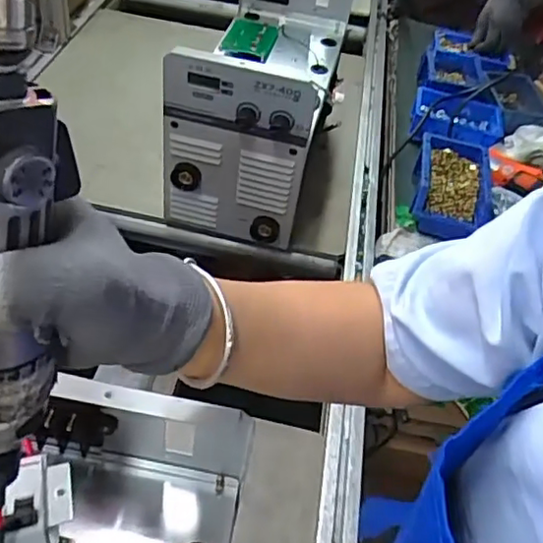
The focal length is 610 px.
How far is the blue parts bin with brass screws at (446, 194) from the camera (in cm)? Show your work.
Opposite edges: (444, 137), (444, 241)
Physical size: about 15.7 cm
Size in pixels = 241 - 137 = 104 px
Distance = focal length * physical size / size in pixels = 610 * 15.7 / 104 = 92.1 cm
